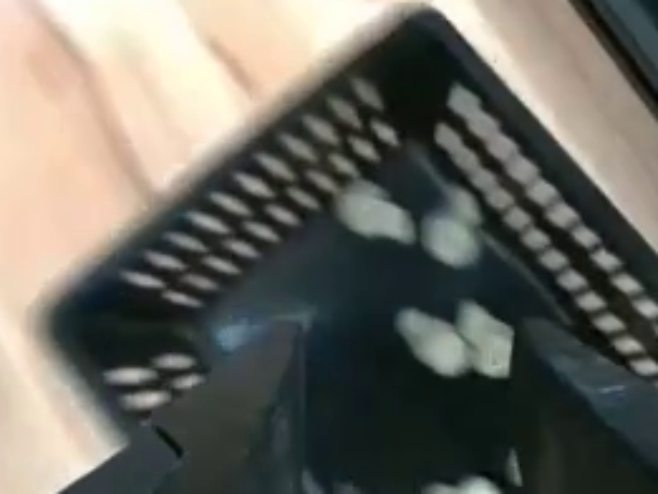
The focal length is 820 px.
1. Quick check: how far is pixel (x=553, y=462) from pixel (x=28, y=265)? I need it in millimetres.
About 185 mm, straight-line.
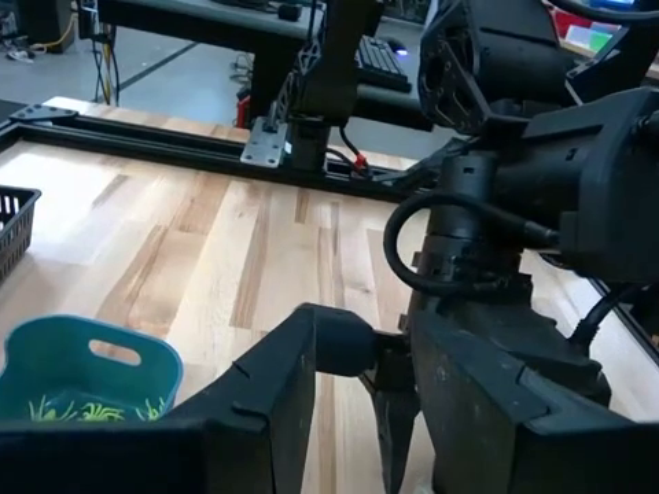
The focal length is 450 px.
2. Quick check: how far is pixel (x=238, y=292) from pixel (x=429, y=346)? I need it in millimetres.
About 323 mm, straight-line.
